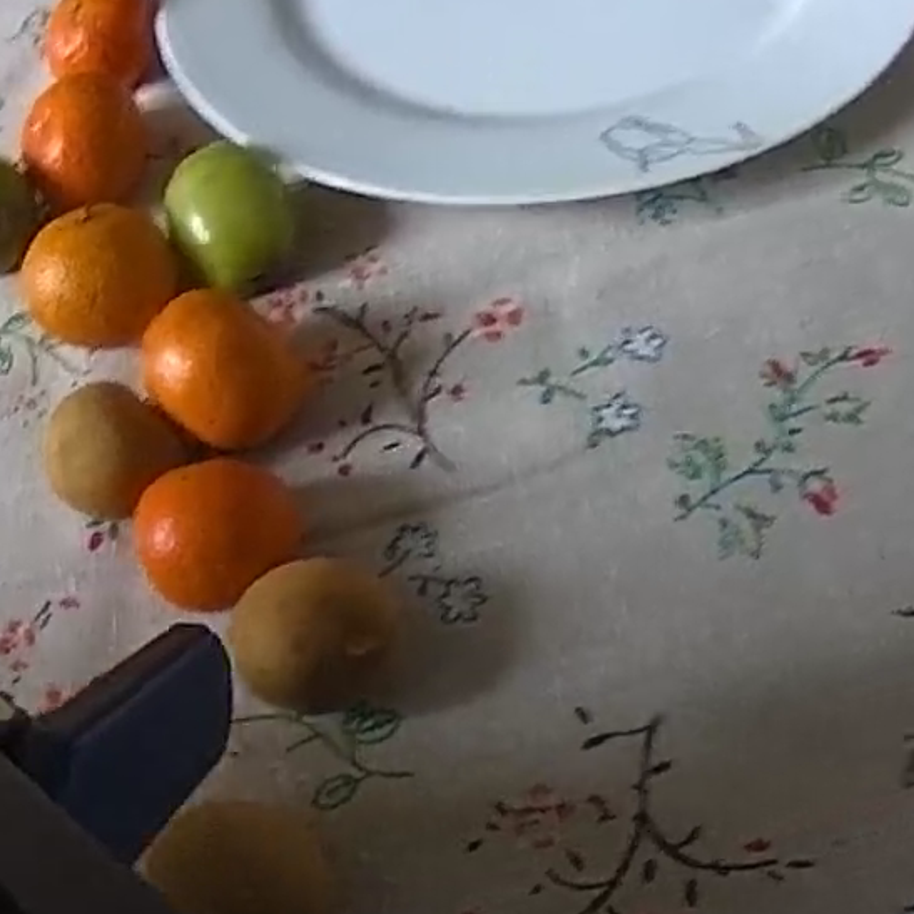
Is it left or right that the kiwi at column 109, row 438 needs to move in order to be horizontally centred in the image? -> right
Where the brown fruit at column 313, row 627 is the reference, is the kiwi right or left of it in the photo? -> left
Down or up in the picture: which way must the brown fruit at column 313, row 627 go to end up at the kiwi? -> up
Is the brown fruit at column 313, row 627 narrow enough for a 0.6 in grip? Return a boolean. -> false
